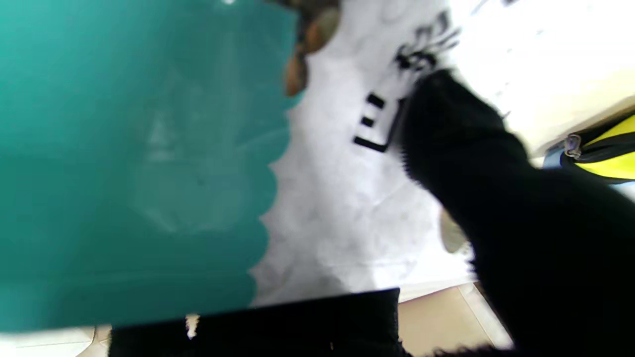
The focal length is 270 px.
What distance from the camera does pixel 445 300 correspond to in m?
0.46

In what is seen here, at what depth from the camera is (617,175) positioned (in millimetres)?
215

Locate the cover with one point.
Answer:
[149, 149]
